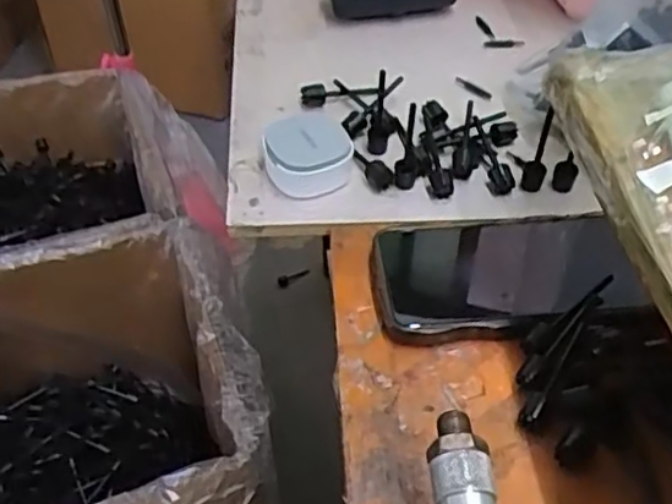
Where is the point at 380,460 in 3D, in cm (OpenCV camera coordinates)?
(2.1, 10.1, 36.5)

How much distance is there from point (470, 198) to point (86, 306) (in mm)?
514

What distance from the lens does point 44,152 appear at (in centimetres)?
106.8

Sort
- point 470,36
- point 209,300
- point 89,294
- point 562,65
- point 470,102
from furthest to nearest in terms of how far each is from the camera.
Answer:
point 89,294 → point 209,300 → point 470,36 → point 470,102 → point 562,65

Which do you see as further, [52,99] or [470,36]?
[52,99]

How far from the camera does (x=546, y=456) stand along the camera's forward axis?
360mm

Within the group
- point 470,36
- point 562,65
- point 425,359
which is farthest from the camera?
point 470,36

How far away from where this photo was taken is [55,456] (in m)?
0.861

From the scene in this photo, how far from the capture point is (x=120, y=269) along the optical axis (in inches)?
32.84

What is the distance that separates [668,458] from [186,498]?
402 mm

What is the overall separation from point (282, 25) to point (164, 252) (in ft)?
1.019

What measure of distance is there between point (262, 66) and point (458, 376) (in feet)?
1.075

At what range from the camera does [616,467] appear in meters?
0.352

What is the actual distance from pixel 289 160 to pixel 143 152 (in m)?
0.505

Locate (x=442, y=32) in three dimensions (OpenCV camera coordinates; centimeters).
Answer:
(8.9, -18.3, 62.8)

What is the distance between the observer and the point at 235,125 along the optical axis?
55.0 cm

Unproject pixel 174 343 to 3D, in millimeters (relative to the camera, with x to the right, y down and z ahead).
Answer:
(-190, 107, 895)

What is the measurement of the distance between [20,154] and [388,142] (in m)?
0.740

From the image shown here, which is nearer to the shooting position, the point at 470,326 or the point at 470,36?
the point at 470,326

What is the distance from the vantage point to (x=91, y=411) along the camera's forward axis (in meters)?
0.910

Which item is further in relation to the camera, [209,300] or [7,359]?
[7,359]

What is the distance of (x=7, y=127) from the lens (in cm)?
105.1

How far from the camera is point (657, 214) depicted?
0.282 meters
